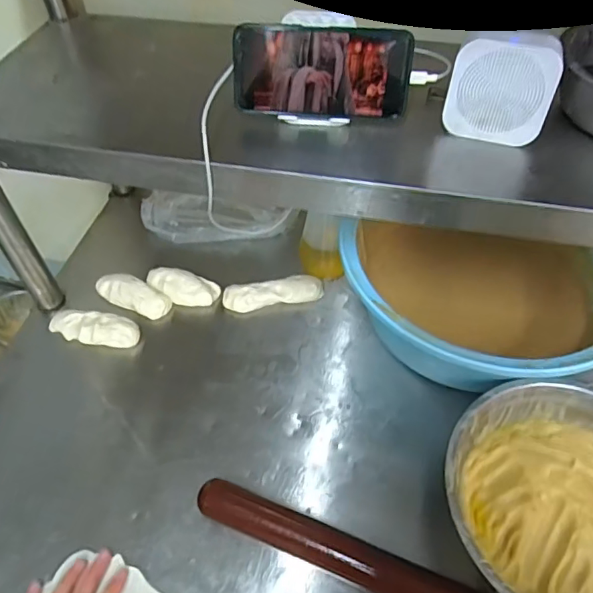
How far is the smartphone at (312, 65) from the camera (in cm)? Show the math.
Edges: (232, 69), (410, 77)
True size across the view ~ 16.6 cm
Size in pixels = sqrt((410 - 232)**2 + (77 - 69)**2) = 178 px
Focal length ~ 520 px
Distance from the camera = focal length * true size / size in pixels = 520 * 16.6 / 178 = 48.5 cm
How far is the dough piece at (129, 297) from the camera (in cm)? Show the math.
Edges: (97, 279), (170, 309)
True size across the view ~ 11.2 cm
Size in pixels = sqrt((170 - 97)**2 + (309 - 279)**2) = 79 px
Distance from the camera = focal length * true size / size in pixels = 520 * 11.2 / 79 = 73.7 cm
